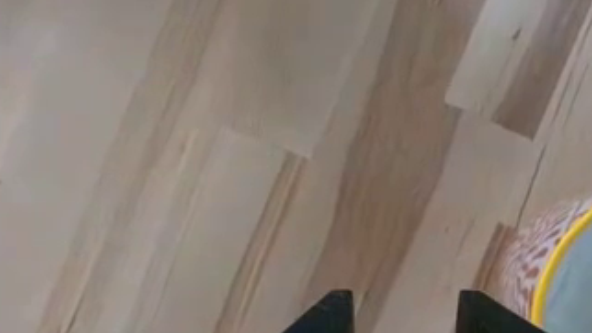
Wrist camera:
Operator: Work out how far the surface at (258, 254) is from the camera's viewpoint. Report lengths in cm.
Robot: 27.1 cm
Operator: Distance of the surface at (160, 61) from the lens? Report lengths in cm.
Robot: 28.5 cm
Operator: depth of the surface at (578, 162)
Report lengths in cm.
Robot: 25.4 cm
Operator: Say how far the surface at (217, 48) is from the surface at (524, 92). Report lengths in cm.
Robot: 14.0 cm
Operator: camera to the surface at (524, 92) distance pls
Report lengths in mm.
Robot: 260 mm
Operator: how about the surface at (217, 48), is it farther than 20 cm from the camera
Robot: yes
